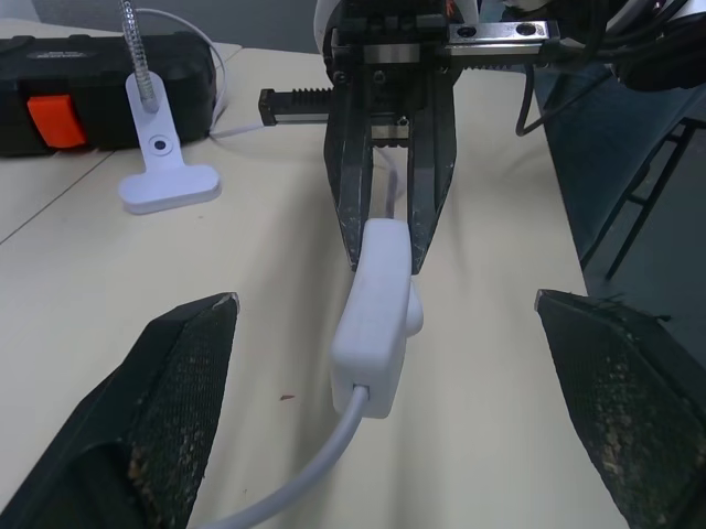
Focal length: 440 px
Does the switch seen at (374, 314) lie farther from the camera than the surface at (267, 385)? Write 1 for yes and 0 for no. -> 0
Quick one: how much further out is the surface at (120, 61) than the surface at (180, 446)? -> ~29.0 centimetres
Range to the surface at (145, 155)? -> ~33.8 centimetres
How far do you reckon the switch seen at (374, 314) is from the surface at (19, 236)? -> ~31.1 centimetres
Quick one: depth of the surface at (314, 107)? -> ~24.9 centimetres
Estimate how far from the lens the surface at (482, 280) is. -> ~27.7 centimetres
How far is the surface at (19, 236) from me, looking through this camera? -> ~30.0 centimetres
